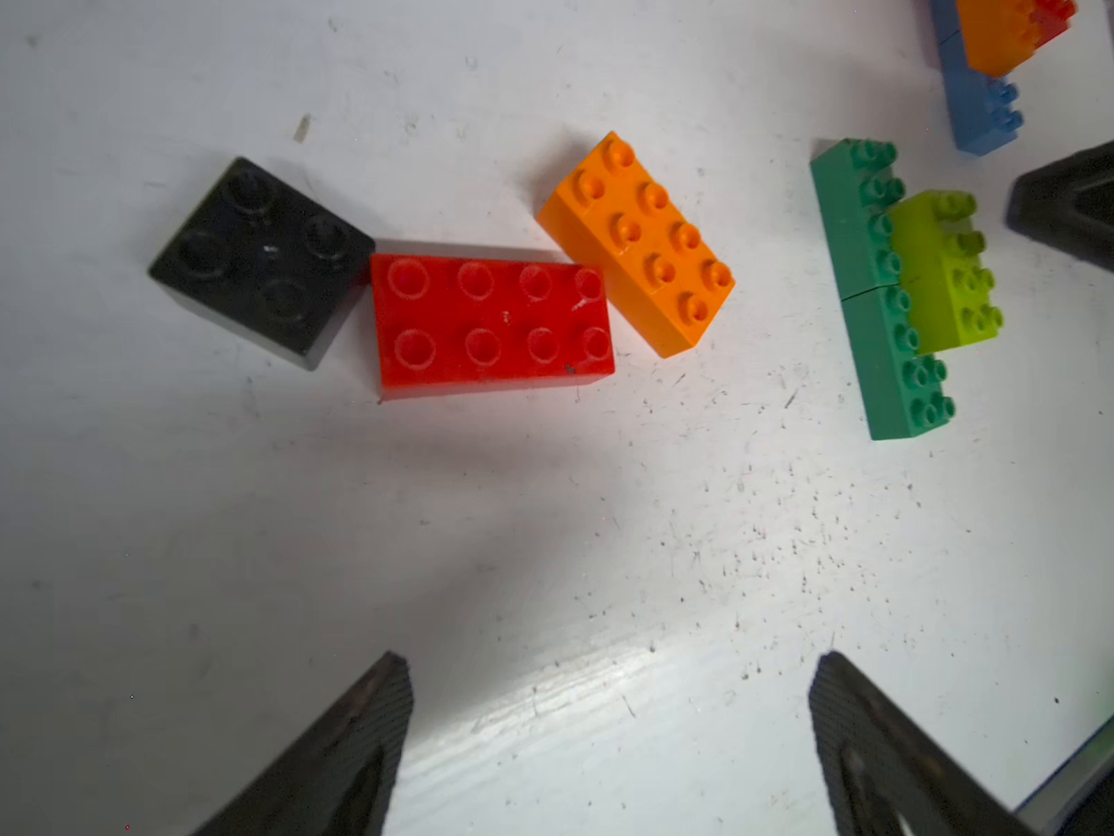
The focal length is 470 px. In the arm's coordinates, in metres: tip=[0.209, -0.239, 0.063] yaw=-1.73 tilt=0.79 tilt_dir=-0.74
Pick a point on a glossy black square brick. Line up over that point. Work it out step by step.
Glossy black square brick: pixel (262, 260)
Where the gripper would land: (525, 617)
Gap right in the picture ~ -0.069 m
Gap up in the picture ~ 0.081 m
Picture right, in the arm's axes = (cos(yaw), sin(yaw)) = (cos(-1.73), sin(-1.73)) = (-0.159, -0.987)
Picture up, in the arm's axes = (-sin(yaw), cos(yaw)) = (0.987, -0.159)
Move = gap right * picture right + gap up * picture up = -0.069 * (-0.159, -0.987) + 0.081 * (0.987, -0.159) = (0.091, 0.055) m
Target = tip + move = (0.209, -0.239) + (0.091, 0.055) = (0.300, -0.184) m
Distance to move = sqrt(0.091**2 + 0.055**2) = 0.106 m
Lined up to begin with (within 0.02 m)? 0.106 >= 0.02, so no
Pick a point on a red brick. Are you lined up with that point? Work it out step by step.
Red brick: pixel (493, 322)
Where the gripper would land: (525, 617)
Gap right in the picture ~ -0.017 m
Gap up in the picture ~ 0.076 m
Picture right, in the arm's axes = (cos(yaw), sin(yaw)) = (cos(-1.73), sin(-1.73)) = (-0.159, -0.987)
Picture up, in the arm's axes = (-sin(yaw), cos(yaw)) = (0.987, -0.159)
Move = gap right * picture right + gap up * picture up = -0.017 * (-0.159, -0.987) + 0.076 * (0.987, -0.159) = (0.078, 0.005) m
Target = tip + move = (0.209, -0.239) + (0.078, 0.005) = (0.287, -0.234) m
Distance to move = sqrt(0.078**2 + 0.005**2) = 0.078 m
Lined up (within 0.02 m)? 0.078 >= 0.02, so no
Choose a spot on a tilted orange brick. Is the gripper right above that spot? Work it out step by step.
Tilted orange brick: pixel (638, 242)
Where the gripper would land: (525, 617)
Gap right in the picture ~ 0.025 m
Gap up in the picture ~ 0.105 m
Picture right, in the arm's axes = (cos(yaw), sin(yaw)) = (cos(-1.73), sin(-1.73)) = (-0.159, -0.987)
Picture up, in the arm's axes = (-sin(yaw), cos(yaw)) = (0.987, -0.159)
Move = gap right * picture right + gap up * picture up = 0.025 * (-0.159, -0.987) + 0.105 * (0.987, -0.159) = (0.100, -0.041) m
Target = tip + move = (0.209, -0.239) + (0.100, -0.041) = (0.309, -0.280) m
Distance to move = sqrt(0.100**2 + (-0.041)**2) = 0.108 m
Lined up (within 0.02 m)? 0.108 >= 0.02, so no
